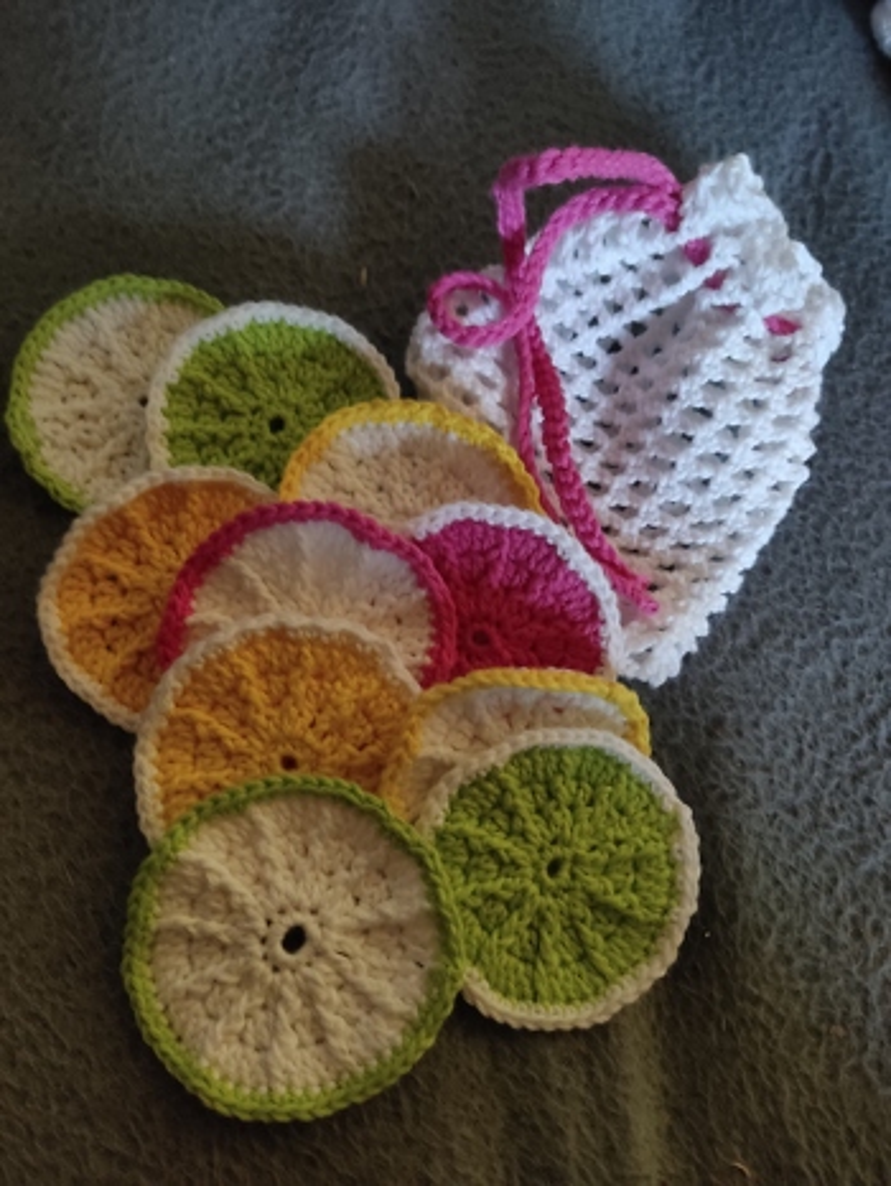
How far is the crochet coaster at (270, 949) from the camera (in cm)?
25.6
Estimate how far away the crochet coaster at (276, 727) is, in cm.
27.1
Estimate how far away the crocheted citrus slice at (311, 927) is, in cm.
25.6
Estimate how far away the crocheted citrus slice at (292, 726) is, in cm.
27.1
